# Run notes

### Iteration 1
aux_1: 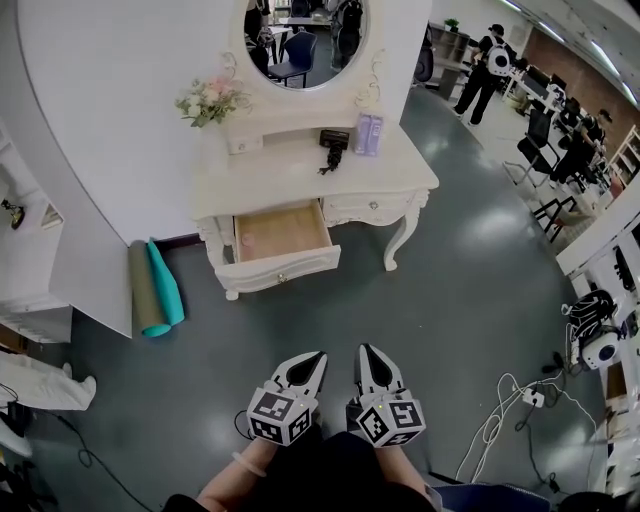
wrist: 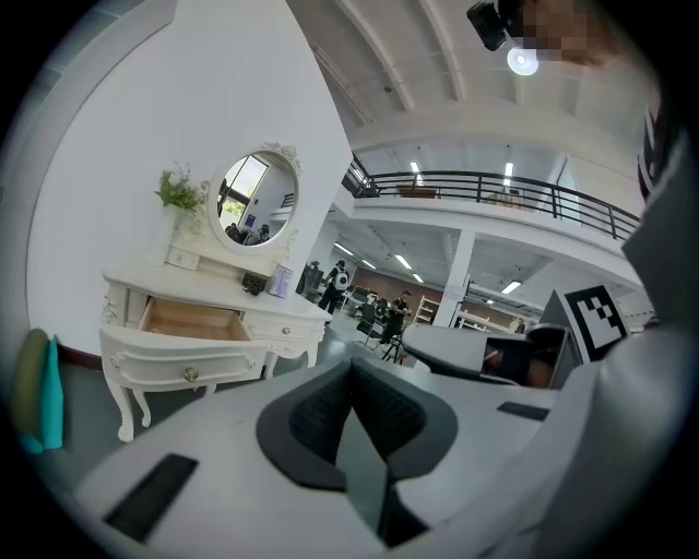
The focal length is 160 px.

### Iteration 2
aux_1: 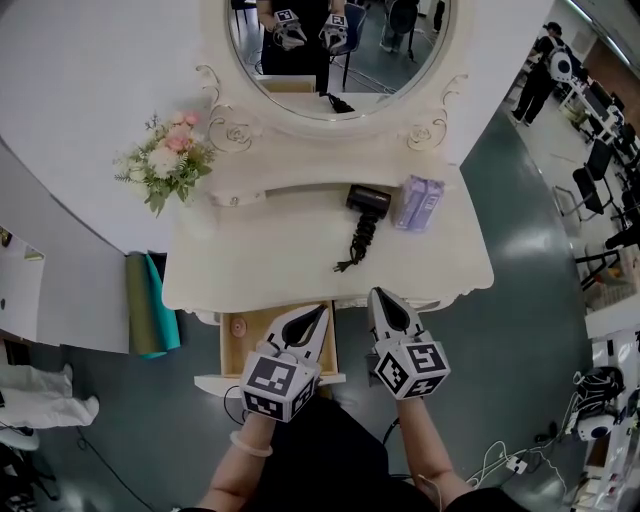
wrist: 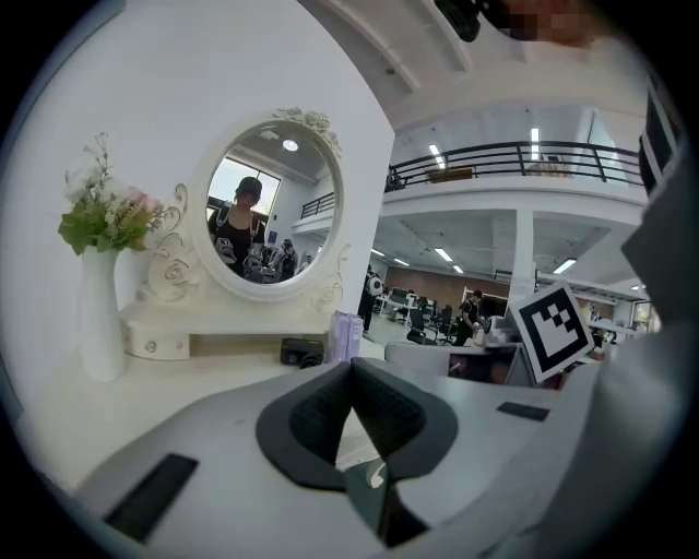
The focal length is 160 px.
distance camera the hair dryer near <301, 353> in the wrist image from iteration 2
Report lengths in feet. 1.3
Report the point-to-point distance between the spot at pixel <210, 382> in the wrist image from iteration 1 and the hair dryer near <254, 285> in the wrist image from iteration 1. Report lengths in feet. 1.5
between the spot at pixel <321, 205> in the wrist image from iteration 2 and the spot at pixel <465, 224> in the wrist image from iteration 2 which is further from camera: spot at pixel <465, 224> in the wrist image from iteration 2
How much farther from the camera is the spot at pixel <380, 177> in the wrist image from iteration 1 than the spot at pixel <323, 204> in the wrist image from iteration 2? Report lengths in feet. 10.1
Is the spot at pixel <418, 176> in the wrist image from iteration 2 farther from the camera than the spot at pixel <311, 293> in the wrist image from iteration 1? No.
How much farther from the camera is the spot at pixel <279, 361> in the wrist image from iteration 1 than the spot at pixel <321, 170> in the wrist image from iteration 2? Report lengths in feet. 2.8
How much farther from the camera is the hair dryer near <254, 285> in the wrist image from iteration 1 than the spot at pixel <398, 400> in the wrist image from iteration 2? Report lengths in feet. 2.0
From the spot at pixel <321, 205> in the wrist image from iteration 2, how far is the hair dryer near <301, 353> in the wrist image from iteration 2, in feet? 1.7
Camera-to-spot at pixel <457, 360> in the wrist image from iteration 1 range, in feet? 0.3
